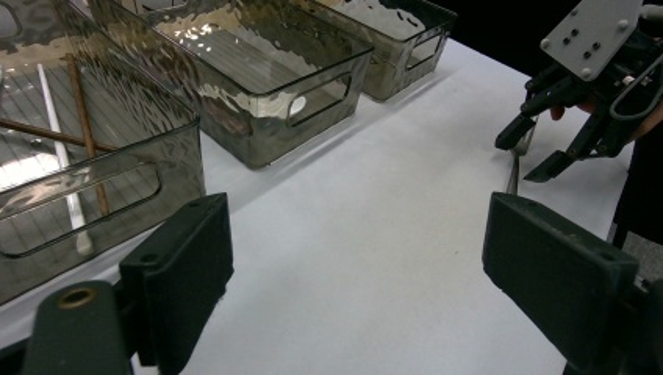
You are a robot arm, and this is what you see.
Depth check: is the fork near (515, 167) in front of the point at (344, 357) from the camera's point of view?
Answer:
Nope.
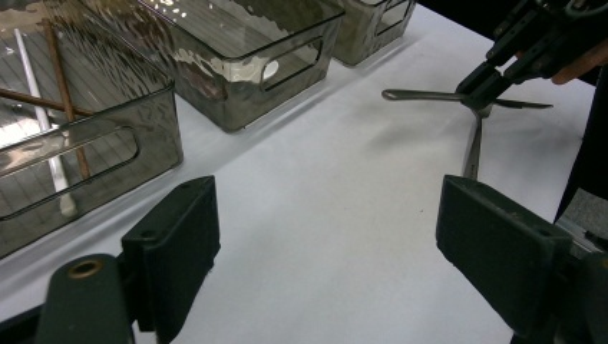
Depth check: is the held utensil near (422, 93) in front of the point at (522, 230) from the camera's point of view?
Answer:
Nope.
